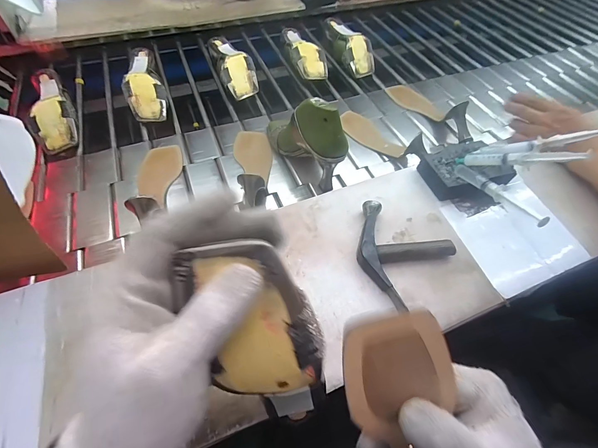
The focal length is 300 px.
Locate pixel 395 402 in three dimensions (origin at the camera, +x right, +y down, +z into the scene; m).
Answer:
(0.068, 0.125, 0.213)

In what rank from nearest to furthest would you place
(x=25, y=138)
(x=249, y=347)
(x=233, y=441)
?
(x=249, y=347) < (x=25, y=138) < (x=233, y=441)

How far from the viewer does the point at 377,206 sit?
17.54 inches

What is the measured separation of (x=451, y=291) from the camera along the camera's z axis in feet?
1.31

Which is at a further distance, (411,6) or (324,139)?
(411,6)

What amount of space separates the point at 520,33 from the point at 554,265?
1.00 metres

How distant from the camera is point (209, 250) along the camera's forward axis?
174 mm

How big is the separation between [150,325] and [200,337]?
0.03m

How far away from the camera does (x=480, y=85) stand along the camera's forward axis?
0.81 m

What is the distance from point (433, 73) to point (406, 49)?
17.9 centimetres

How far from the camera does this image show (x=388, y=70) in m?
0.84

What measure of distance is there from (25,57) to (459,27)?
127.4 cm

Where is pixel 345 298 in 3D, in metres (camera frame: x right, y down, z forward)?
(0.060, 0.097, 0.393)

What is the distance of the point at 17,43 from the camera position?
71.7cm

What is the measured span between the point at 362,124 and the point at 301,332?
22.78 inches

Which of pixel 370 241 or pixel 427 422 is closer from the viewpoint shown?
pixel 427 422

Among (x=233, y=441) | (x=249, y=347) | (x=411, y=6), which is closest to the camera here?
(x=249, y=347)

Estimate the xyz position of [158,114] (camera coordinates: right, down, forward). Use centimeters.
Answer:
(-29.7, -23.3, 64.1)

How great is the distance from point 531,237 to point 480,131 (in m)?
0.33

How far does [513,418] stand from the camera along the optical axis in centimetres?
21.3

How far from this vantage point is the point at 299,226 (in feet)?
1.46

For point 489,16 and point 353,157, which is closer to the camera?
point 353,157

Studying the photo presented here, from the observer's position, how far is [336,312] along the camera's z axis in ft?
1.26
